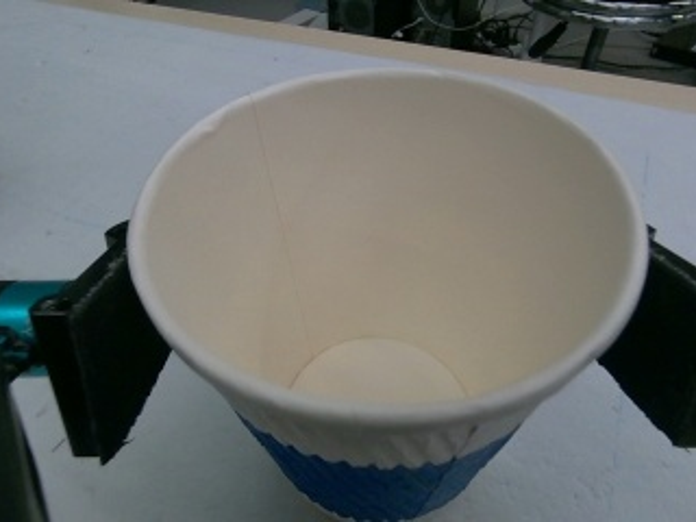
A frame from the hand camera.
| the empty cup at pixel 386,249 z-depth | 4.4 in |
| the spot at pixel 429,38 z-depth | 59.8 in |
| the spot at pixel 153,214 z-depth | 2.8 in |
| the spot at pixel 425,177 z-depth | 3.9 in |
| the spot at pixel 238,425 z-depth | 5.6 in |
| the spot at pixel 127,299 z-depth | 2.9 in |
